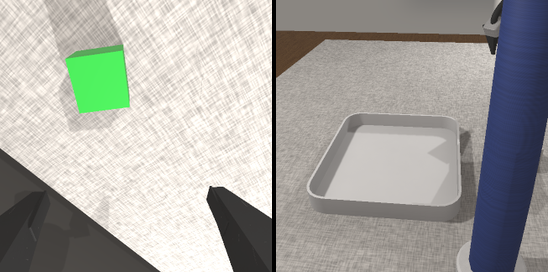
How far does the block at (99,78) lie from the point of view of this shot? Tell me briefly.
Its depth is about 0.164 m.
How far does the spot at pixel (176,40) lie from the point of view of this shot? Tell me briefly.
Its depth is about 0.194 m.
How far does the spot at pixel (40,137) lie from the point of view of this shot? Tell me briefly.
Its depth is about 0.229 m.
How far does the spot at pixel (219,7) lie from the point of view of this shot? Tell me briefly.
Its depth is about 0.184 m.
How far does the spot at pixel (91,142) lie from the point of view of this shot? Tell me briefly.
Its depth is about 0.235 m.
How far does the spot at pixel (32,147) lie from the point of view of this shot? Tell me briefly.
Its depth is about 0.235 m.
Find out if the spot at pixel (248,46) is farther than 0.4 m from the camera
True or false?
False.
